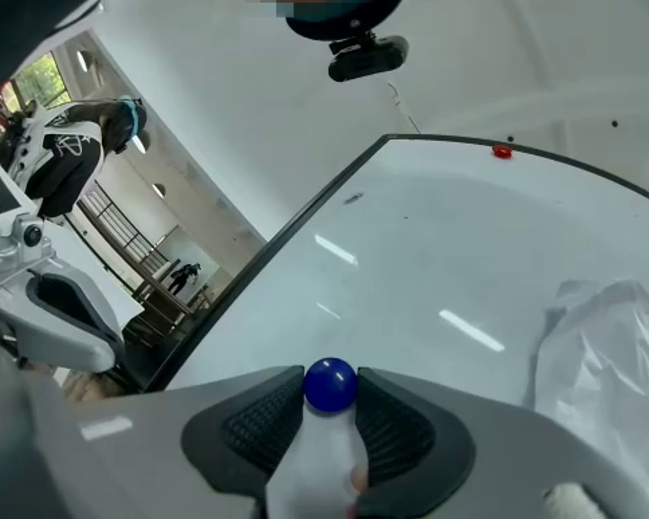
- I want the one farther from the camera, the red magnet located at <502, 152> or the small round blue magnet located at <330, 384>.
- The red magnet.
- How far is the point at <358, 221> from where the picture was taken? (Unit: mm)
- 196mm.
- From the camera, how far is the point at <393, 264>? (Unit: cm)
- 14.8cm.
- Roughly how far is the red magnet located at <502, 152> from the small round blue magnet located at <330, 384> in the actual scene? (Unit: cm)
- 34.5cm.
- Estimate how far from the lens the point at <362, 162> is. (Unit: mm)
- 289mm.
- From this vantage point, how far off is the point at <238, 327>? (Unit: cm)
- 15.2cm.
